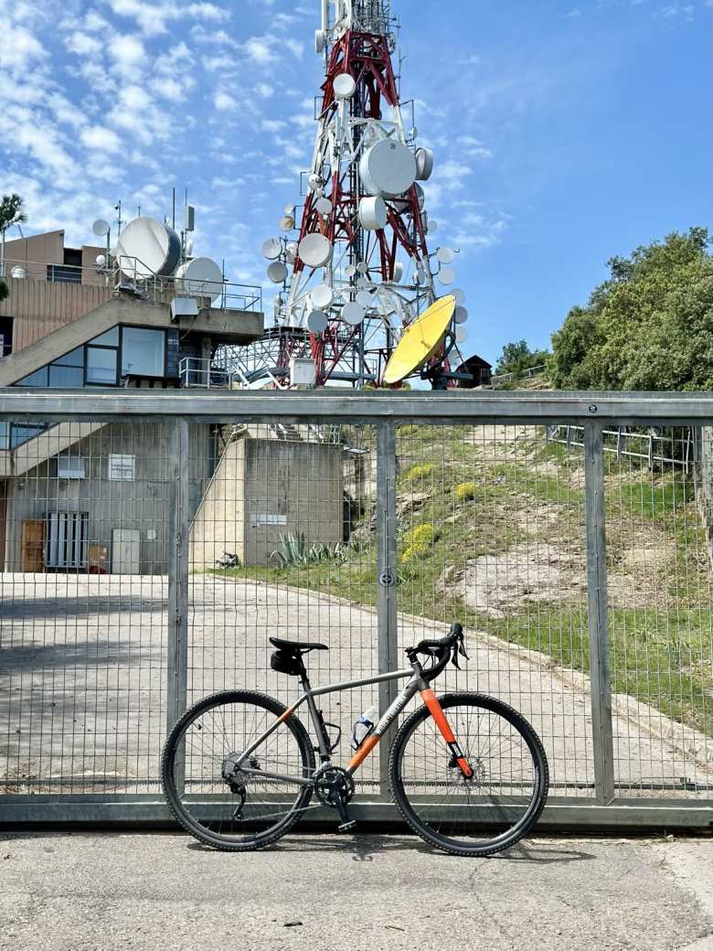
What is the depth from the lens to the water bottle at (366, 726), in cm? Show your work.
Edge pixels: (377, 712), (351, 744)
Physical span across the line of sight ≈ 21.8 cm
Apparent span = √((377 - 351)² + (744 - 712)²) = 41 px
Focal length ≈ 1000 px
Distance = focal length × physical span / apparent span = 1000 × 21.8 / 41 = 531.7 cm
